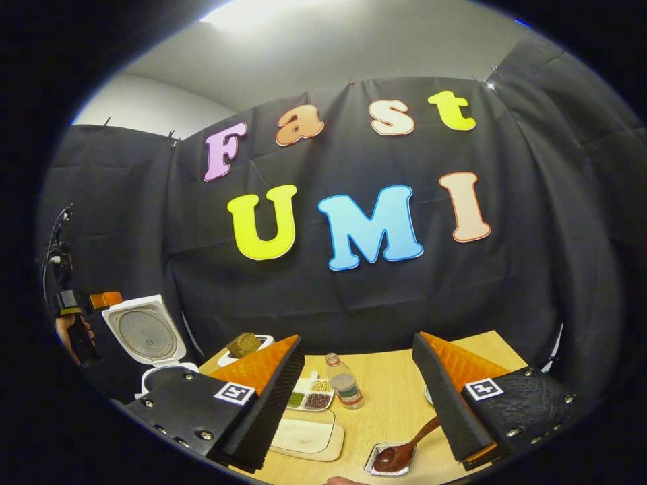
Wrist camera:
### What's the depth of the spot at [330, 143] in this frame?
Roughly 80.4 cm from the viewpoint.

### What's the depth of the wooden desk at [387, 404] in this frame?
Roughly 37.5 cm from the viewpoint.

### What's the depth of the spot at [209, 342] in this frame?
Roughly 88.4 cm from the viewpoint.

